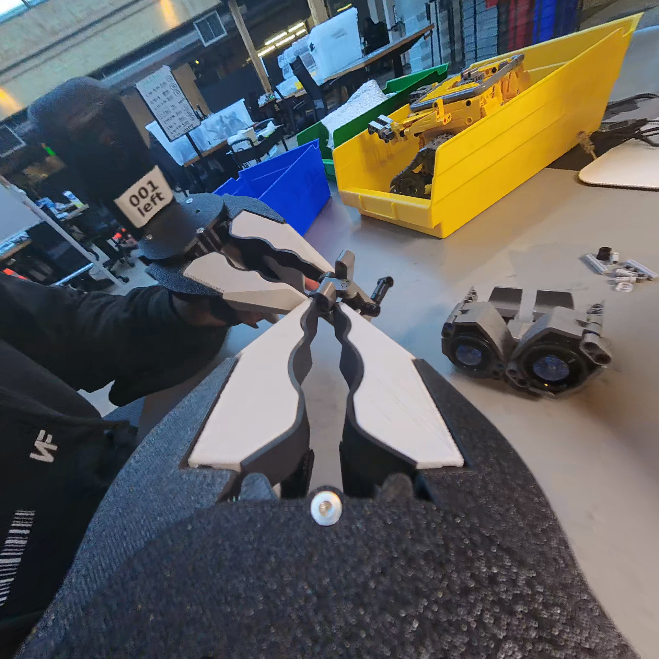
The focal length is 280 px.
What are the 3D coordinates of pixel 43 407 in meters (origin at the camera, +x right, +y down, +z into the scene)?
(-0.228, 0.062, 0.220)

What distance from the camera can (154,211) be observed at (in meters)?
0.21

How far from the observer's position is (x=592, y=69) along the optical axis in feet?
0.96

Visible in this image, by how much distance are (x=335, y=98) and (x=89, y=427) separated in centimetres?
422.8

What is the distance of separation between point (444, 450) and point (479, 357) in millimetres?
134

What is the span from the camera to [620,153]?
0.30m

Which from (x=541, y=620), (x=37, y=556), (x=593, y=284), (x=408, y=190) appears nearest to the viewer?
(x=541, y=620)

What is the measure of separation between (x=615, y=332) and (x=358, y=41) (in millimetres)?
4432

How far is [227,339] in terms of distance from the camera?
14.52 inches

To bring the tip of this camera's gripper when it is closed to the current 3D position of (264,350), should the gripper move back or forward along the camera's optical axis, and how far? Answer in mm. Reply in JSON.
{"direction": "back", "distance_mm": 55}

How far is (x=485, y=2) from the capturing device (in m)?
3.50

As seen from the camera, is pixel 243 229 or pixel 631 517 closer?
pixel 631 517

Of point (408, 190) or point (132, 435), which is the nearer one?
point (132, 435)

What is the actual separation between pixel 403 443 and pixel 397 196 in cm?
33.5

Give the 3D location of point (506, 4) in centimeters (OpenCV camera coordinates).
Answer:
(212.7, -391.2, 333.0)

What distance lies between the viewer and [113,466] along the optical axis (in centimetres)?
23.8

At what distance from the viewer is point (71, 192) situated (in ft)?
12.13

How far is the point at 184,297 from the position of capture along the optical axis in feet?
0.61

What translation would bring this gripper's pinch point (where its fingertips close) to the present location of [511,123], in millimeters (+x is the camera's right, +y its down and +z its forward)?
(183, -193, 126)

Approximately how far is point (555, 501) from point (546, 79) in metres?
0.37

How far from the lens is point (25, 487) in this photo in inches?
6.86

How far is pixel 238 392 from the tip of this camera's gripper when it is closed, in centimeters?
8.3

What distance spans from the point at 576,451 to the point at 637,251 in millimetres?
181

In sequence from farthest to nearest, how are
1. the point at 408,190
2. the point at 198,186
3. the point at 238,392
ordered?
the point at 198,186
the point at 408,190
the point at 238,392

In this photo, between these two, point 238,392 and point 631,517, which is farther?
point 631,517

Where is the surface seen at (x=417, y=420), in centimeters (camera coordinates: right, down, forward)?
(2.3, 2.4, 7.3)

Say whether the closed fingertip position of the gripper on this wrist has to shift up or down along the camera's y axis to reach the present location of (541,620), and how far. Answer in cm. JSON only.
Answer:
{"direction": "down", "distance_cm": 5.6}
